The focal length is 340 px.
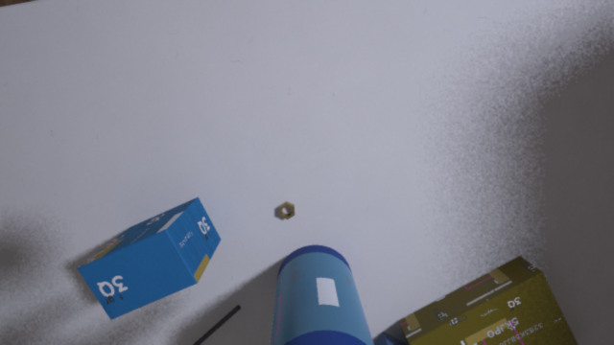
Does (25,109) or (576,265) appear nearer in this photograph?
(25,109)

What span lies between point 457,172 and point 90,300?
1.149ft

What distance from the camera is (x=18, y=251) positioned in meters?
0.299

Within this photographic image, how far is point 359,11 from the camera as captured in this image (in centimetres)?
26.4

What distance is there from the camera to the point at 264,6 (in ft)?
0.856

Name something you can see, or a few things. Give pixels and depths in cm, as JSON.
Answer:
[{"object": "nut", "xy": [287, 215], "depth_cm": 29.5}, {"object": "box", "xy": [152, 259], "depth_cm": 22.5}]

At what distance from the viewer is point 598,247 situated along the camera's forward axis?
0.314m

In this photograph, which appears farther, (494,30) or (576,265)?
(576,265)

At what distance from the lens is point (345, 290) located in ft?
0.797

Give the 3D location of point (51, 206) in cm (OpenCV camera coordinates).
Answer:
(-22.0, 2.9, 29.1)

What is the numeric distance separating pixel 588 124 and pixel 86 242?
1.465 feet

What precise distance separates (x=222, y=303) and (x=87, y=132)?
0.619 ft

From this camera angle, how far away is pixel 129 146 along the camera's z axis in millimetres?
282

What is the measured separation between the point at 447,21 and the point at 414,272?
0.218 meters

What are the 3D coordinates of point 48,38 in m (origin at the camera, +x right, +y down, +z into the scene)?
(-0.200, -0.104, 0.262)

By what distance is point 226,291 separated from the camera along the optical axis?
313mm

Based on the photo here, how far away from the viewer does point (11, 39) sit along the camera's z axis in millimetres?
261

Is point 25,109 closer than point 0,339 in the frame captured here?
Yes
